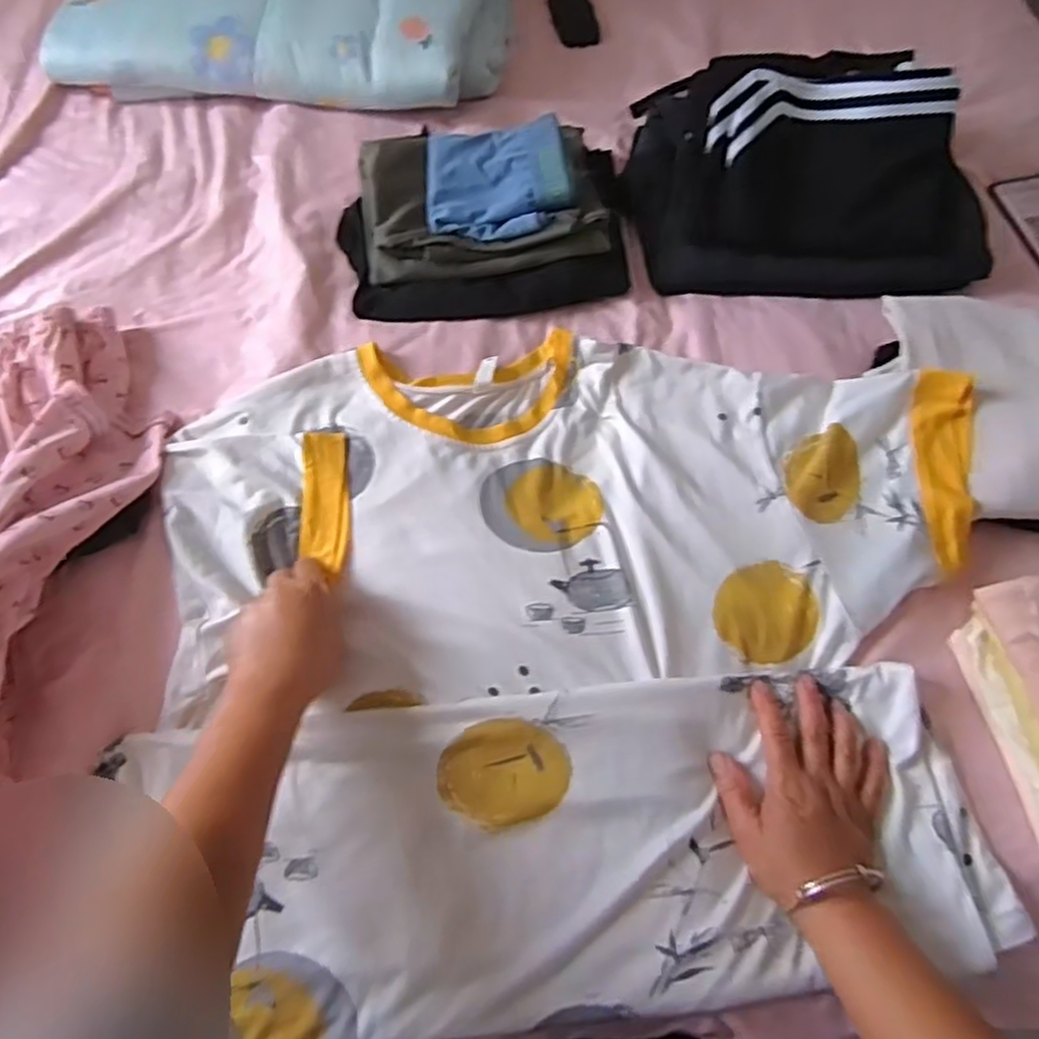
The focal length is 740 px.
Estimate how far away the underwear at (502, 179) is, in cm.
72.9
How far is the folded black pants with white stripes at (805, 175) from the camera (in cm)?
72.7
